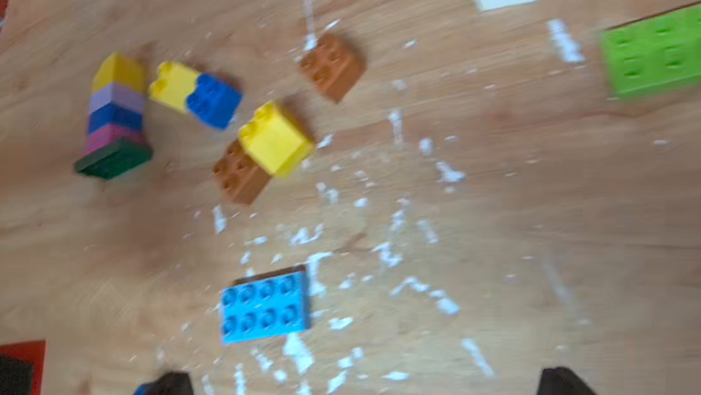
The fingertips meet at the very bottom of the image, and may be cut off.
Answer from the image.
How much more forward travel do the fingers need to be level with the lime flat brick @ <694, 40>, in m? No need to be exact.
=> 0.13
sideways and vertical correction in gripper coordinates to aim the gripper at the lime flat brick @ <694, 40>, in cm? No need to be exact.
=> right: 15, up: 4
